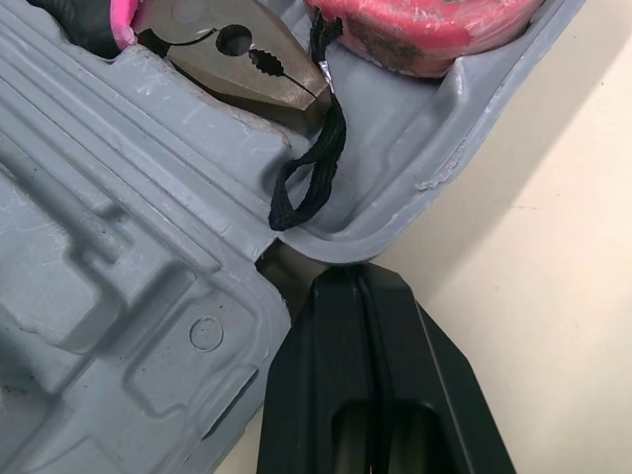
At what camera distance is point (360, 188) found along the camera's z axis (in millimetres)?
103

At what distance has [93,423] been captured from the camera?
0.094m

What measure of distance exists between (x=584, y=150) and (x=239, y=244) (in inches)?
3.42

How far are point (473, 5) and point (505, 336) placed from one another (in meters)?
0.077

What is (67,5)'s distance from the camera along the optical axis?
112 millimetres

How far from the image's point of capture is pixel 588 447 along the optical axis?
0.283 feet

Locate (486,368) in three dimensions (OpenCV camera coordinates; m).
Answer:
(0.038, 0.029, 0.092)

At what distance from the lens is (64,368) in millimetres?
96

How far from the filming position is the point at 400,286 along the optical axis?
84mm

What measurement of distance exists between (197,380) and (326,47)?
0.092 m

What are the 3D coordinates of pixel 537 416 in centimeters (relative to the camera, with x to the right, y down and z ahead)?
(4.7, 3.8, 8.9)

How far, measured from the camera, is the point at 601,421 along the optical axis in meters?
0.087

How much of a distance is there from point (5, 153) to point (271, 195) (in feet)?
0.236

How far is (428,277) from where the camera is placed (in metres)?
0.097

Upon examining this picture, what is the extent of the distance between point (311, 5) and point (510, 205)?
74mm

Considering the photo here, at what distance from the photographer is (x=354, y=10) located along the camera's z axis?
105mm

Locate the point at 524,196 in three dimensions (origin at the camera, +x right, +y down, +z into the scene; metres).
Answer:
(0.051, -0.010, 0.101)

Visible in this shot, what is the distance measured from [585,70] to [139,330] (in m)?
0.129
